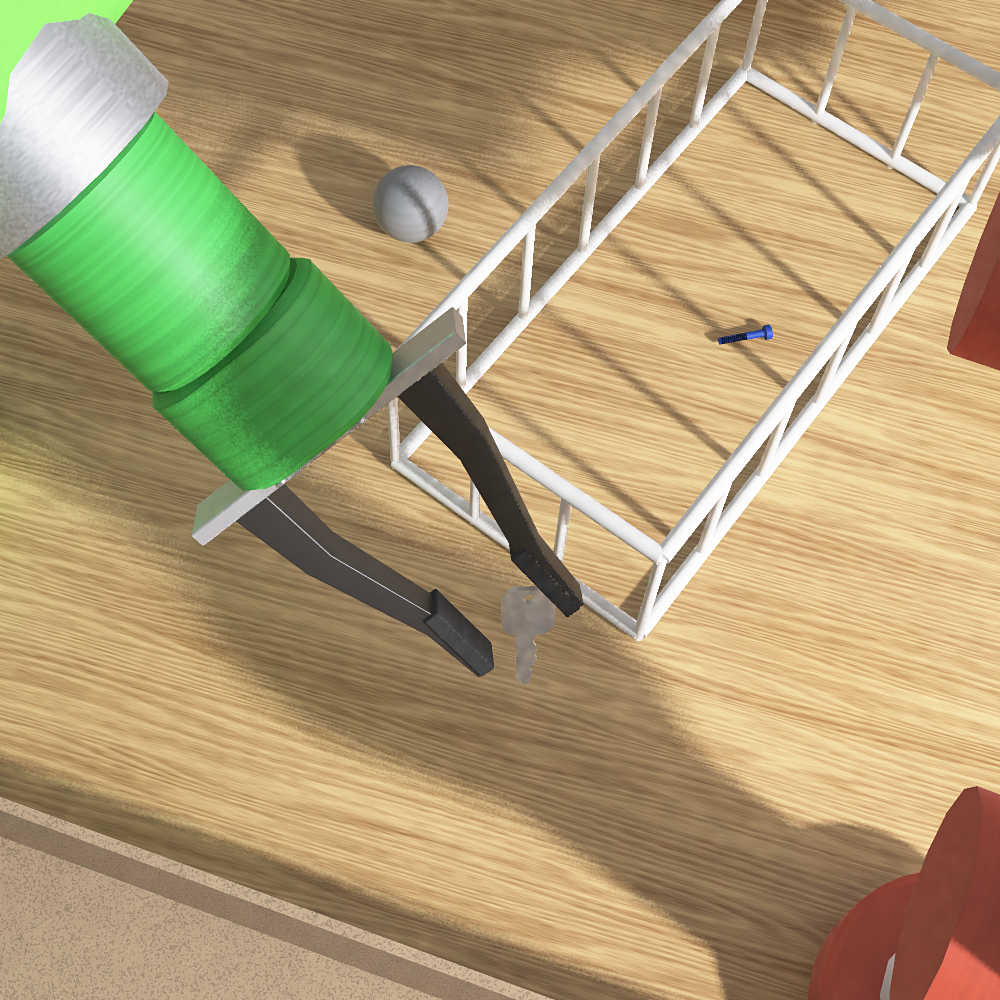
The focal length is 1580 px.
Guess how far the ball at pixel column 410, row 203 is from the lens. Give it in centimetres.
80.7 centimeters
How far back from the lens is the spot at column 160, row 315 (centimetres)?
47.3 centimeters
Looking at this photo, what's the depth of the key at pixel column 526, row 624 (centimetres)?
57.7 centimeters
